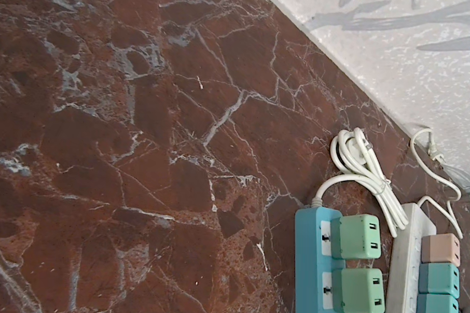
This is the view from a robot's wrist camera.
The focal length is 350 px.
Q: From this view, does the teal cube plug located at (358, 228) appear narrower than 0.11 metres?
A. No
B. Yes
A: B
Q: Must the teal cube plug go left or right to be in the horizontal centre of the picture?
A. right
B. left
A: B
